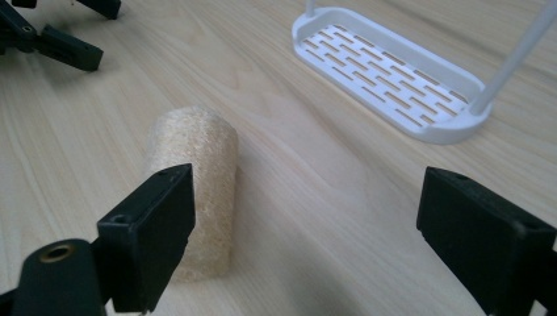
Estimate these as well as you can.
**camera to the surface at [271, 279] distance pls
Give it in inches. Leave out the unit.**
5.9

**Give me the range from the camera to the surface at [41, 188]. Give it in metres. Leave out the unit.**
0.189

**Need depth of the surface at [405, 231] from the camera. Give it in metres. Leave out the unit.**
0.160

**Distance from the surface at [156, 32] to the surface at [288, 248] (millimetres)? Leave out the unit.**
248

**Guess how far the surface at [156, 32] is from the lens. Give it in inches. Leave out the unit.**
11.1

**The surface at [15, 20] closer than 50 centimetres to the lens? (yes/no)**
yes

